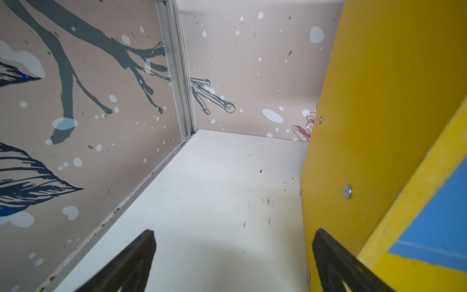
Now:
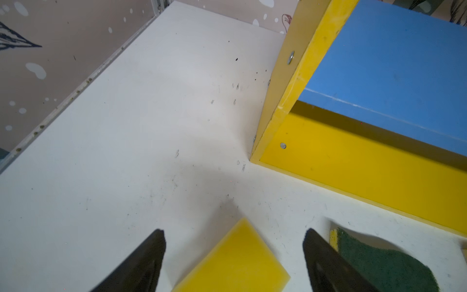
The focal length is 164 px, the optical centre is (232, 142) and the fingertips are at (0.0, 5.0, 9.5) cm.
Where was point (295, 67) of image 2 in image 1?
[378, 218]
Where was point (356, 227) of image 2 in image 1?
out of view
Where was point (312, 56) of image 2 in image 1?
[403, 211]
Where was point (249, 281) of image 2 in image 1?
out of view
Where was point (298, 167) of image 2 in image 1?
out of view
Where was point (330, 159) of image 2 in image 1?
out of view
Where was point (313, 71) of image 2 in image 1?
[406, 225]
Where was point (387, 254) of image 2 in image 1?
out of view
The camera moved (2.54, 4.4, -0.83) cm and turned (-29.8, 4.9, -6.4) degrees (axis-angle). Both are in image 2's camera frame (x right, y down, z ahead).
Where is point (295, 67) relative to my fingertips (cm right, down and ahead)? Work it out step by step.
In image 1: (378, 218)
Lens distortion: small, but non-square pixels can throw off triangulation
Estimated depth ~ 11.5 cm
Right of the camera ~ 4.4 cm
Down from the camera ~ -4.9 cm
Offset = (right, down, depth) - fingertips = (4.4, -4.9, 11.5) - (0.0, 5.0, 9.5) = (4.4, -9.9, 2.0) cm
Between the fingers? no
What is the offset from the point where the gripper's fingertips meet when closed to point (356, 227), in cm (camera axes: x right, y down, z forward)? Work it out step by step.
In image 1: out of view, so can't triangulate
Estimated depth ~ 22.2 cm
Right of the camera ~ 16.9 cm
Down from the camera ~ 10.8 cm
Offset = (right, down, depth) - fingertips = (16.9, 10.8, 22.2) - (0.0, 5.0, 9.5) = (16.9, 5.8, 12.7) cm
Between the fingers? no
